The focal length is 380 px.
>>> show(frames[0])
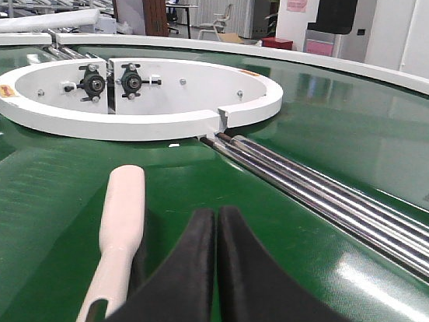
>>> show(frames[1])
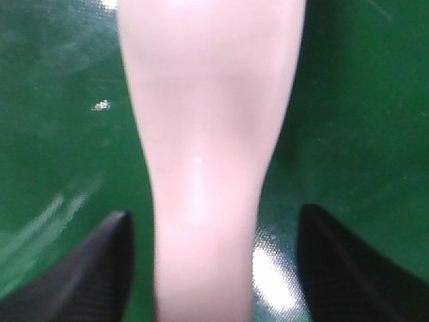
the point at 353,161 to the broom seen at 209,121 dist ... 8.2 centimeters
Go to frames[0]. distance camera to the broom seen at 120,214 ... 35.3 centimeters
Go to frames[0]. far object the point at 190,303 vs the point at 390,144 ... The point at 390,144
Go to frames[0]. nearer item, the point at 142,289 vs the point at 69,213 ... The point at 142,289
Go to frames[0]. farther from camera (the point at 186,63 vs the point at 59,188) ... The point at 186,63
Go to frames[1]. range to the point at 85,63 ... 13.9 centimeters
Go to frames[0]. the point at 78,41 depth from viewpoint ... 149.0 centimeters
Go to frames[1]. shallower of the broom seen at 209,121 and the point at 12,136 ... The broom seen at 209,121
